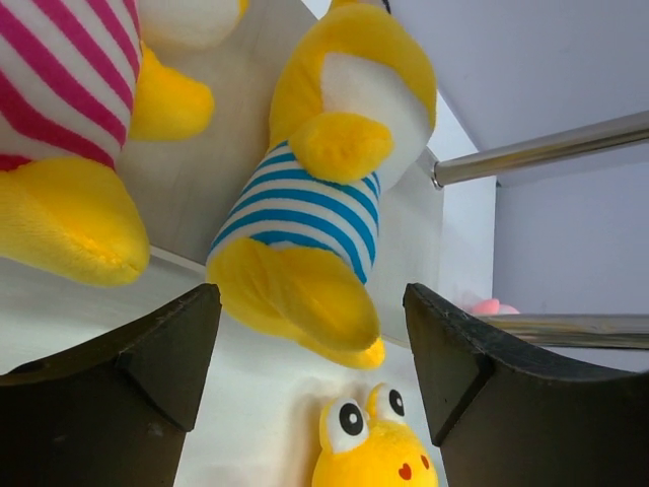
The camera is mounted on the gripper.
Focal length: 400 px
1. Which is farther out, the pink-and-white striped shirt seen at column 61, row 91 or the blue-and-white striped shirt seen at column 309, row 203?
The blue-and-white striped shirt sits farther back.
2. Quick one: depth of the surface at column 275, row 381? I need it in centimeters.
The camera is 30 centimeters from the surface at column 275, row 381.
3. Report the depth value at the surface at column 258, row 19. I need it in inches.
It's 9 inches away.
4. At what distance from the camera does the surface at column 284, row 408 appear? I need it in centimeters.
30 centimeters, roughly.
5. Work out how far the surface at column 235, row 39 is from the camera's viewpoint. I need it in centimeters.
That's 22 centimeters.
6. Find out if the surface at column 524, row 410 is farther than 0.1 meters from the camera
No.
